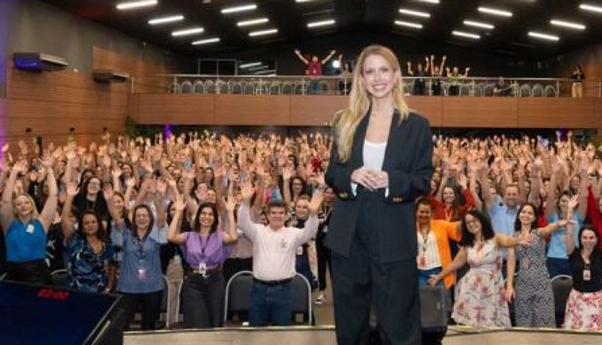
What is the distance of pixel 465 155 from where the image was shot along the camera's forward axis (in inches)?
524

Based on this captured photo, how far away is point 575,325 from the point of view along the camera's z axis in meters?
6.38

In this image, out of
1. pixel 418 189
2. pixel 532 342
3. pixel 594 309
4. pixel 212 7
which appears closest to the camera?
pixel 418 189

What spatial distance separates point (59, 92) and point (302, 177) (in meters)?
13.1

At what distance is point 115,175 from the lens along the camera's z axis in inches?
371

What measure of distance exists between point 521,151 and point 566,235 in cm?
948

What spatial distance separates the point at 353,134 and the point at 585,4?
852 inches

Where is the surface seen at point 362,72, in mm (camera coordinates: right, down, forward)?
(260, -419, 3502)

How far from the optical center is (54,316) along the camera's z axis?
176 inches

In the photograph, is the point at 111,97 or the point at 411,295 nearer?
the point at 411,295

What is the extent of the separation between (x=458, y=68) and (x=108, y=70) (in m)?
20.0

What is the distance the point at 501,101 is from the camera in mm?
29377

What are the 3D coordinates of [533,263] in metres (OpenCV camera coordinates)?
(1.97, 0.77, 6.94)

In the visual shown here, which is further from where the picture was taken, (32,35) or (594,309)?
(32,35)

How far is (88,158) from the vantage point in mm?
16574

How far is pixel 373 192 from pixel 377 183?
0.15 metres

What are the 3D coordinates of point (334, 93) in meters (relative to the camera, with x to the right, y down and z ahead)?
(1.19, -2.76, 29.45)

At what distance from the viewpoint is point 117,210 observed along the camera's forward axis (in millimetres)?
8398

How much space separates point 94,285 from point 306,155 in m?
9.76

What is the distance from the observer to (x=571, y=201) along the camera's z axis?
7.16 m

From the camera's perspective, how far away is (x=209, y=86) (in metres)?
30.4

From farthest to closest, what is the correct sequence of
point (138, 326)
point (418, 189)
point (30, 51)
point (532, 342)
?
point (30, 51)
point (138, 326)
point (532, 342)
point (418, 189)

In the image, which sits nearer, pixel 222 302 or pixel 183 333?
pixel 183 333
